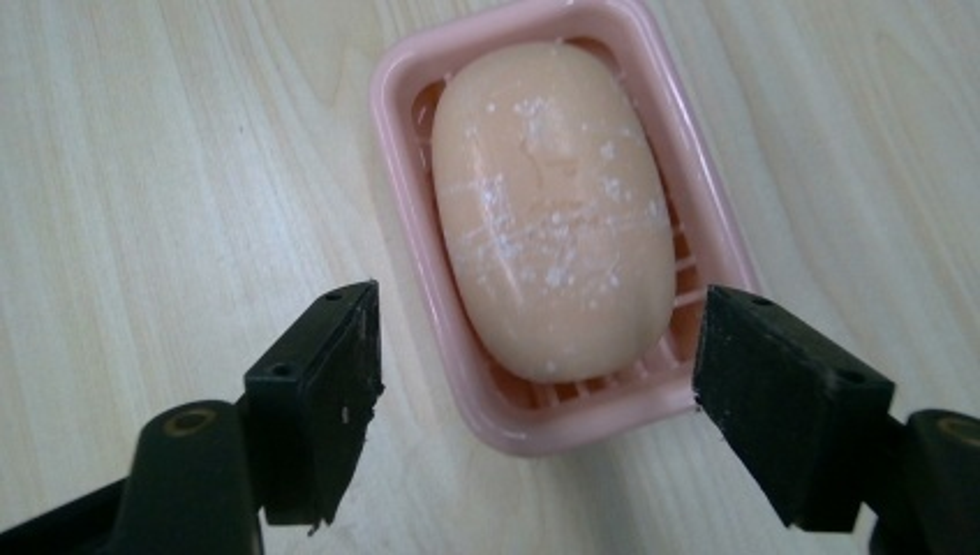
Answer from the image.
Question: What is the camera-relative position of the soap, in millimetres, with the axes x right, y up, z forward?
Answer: [16, 16, 123]

